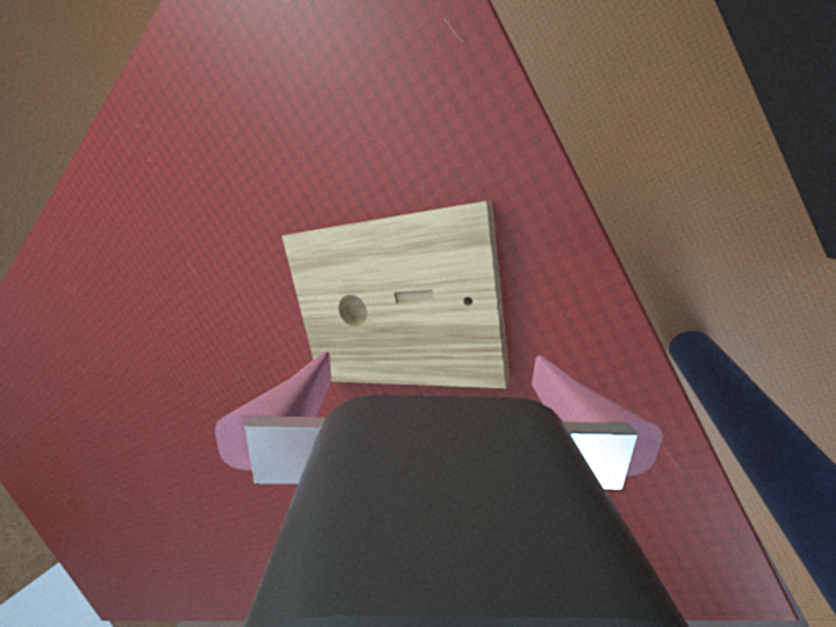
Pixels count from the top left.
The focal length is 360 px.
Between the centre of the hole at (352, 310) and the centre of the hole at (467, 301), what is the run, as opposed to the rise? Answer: Approximately 10.1 cm
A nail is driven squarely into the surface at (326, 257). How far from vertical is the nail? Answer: Approximately 0°
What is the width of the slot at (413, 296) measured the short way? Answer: Approximately 1.0 cm
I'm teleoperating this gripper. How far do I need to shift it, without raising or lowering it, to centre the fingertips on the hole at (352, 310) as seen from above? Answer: Approximately 11.0 cm
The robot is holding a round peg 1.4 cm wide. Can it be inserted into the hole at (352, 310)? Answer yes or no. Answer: Yes
